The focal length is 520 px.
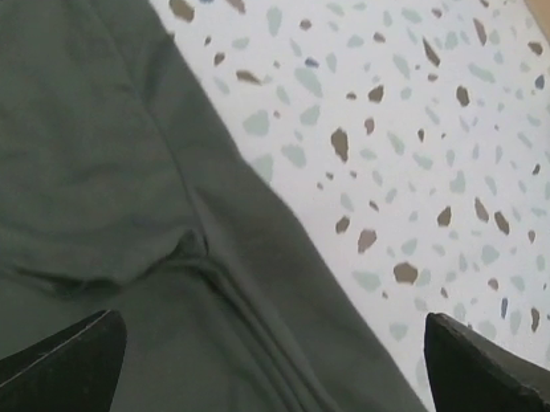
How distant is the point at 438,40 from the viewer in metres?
0.444

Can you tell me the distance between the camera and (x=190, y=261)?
28.9 centimetres

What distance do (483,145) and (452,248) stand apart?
0.104 meters

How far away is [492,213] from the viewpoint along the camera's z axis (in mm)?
411

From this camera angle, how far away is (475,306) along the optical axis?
37.6 centimetres

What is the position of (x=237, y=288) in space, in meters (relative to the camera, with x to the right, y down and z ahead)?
(-0.021, 0.048, 0.298)

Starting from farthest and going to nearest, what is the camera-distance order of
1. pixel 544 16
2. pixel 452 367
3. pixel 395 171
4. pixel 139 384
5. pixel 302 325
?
pixel 544 16 > pixel 395 171 > pixel 302 325 > pixel 139 384 > pixel 452 367

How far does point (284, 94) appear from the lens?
36.2 cm

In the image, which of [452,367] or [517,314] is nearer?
[452,367]

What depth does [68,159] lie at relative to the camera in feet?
0.942

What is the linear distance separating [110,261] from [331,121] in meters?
0.182

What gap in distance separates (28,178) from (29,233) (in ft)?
0.099

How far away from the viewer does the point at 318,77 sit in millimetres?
379

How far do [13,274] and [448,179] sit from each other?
12.09 inches

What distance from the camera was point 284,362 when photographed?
0.984 ft

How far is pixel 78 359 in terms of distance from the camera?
11.7 cm

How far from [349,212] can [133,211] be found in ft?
0.474

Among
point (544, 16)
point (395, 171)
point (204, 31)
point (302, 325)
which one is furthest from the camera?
point (544, 16)

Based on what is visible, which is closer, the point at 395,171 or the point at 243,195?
the point at 243,195

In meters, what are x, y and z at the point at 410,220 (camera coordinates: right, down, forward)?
(0.099, 0.011, 0.374)

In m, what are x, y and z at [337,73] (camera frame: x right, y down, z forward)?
(0.046, -0.097, 0.387)

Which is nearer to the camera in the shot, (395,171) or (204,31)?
(204,31)

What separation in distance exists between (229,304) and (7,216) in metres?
0.125
